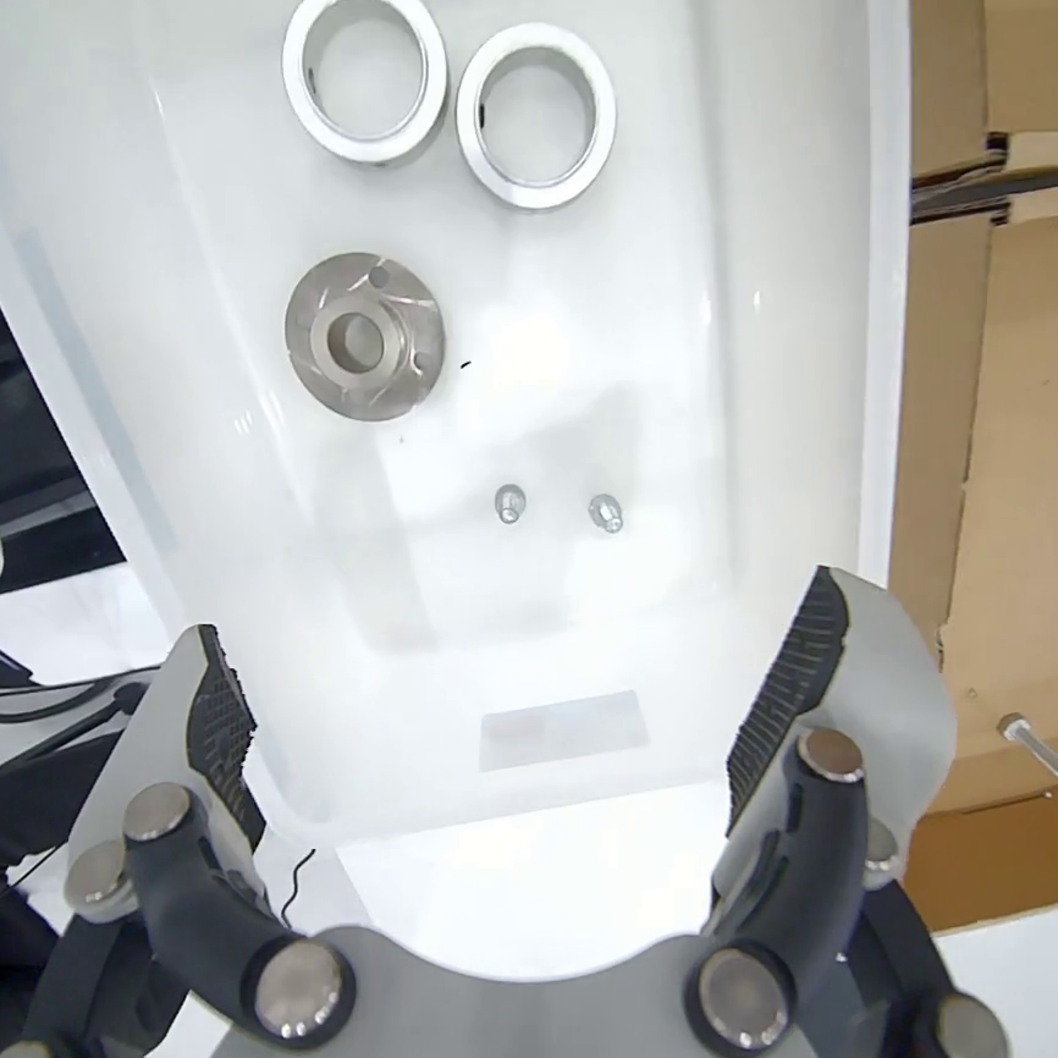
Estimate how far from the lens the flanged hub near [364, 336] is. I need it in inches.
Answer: about 7.7 in
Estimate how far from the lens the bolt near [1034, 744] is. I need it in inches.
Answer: about 11.1 in
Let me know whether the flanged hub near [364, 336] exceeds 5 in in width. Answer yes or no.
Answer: no
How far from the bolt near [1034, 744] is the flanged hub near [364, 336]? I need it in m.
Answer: about 0.368 m
